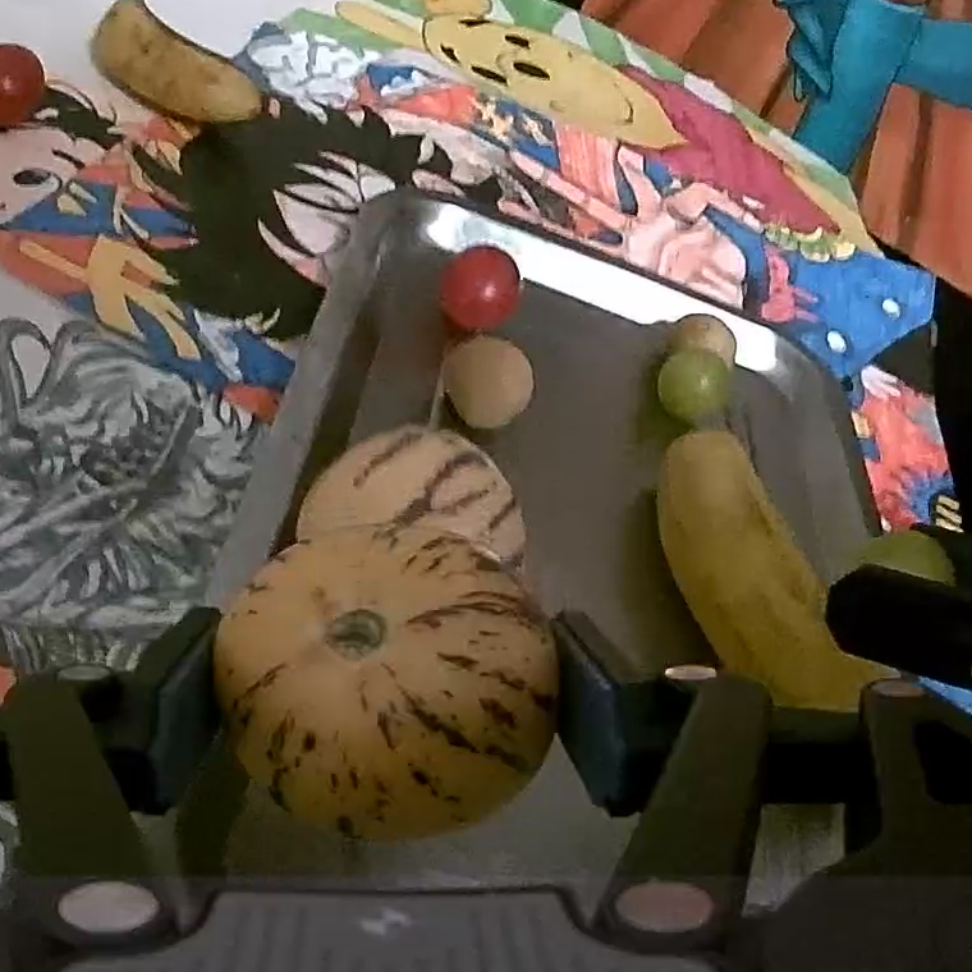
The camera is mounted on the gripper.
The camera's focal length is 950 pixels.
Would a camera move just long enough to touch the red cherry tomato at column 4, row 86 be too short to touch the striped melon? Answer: no
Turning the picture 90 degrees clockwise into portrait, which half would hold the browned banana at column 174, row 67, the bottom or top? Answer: top
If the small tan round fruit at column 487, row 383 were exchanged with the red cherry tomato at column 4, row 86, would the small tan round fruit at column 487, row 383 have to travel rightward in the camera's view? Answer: no
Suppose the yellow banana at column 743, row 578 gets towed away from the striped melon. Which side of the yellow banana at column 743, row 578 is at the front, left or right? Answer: right
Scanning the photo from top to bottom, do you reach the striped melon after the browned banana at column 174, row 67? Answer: yes
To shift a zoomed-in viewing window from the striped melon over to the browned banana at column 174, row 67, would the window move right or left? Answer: left
